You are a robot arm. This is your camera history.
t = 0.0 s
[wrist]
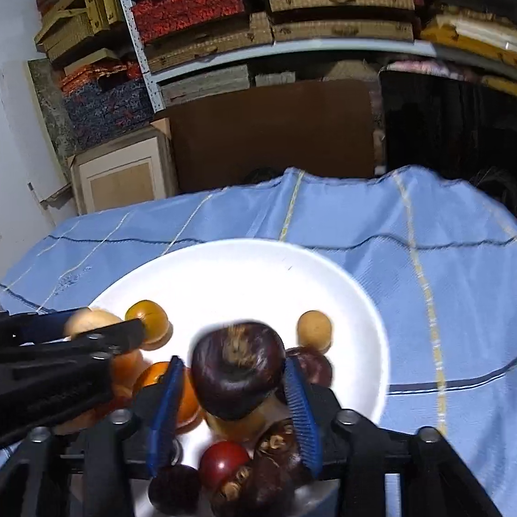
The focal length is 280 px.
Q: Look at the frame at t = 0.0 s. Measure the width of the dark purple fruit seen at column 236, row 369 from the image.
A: about 4.1 centimetres
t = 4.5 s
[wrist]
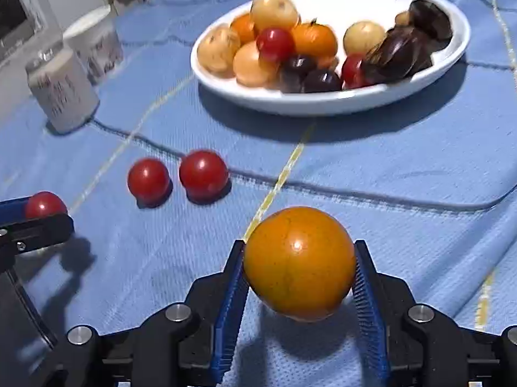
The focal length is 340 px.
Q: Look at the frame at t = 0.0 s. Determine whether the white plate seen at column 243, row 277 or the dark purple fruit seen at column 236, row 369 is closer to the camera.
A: the dark purple fruit
